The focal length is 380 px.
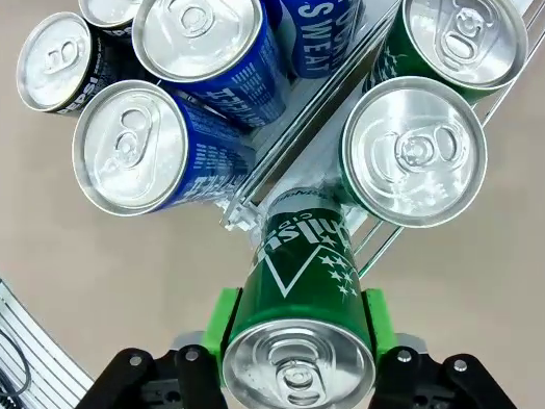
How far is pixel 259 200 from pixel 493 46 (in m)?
0.19

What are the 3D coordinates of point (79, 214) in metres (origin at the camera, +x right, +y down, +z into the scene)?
(-0.168, 0.009, 0.296)

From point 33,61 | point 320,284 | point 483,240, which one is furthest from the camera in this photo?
point 483,240

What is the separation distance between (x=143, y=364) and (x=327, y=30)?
0.16 m

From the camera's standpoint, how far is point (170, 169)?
0.13m

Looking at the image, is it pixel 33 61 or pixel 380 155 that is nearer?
pixel 380 155

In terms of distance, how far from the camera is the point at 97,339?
30.4 centimetres

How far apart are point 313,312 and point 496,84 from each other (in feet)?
0.34

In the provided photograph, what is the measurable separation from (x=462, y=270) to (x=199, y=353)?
0.736 feet

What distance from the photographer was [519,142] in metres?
0.24

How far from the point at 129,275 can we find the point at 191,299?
0.06 meters

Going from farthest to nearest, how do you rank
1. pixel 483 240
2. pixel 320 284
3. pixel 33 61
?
pixel 483 240 > pixel 33 61 > pixel 320 284

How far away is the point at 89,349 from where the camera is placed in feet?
1.01

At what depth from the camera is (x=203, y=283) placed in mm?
284

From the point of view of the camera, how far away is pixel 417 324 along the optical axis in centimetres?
26.4

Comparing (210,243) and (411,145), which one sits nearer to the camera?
(411,145)

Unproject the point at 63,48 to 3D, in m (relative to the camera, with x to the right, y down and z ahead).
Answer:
(-0.103, -0.076, 0.153)

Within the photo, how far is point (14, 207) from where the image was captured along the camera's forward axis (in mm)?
307

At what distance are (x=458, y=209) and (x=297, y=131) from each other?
0.16m

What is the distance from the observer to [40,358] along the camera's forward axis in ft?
1.58

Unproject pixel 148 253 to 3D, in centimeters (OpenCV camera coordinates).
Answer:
(-10.0, 3.9, 28.9)

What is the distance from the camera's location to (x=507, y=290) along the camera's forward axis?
0.25 metres

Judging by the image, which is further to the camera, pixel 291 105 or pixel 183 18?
pixel 291 105
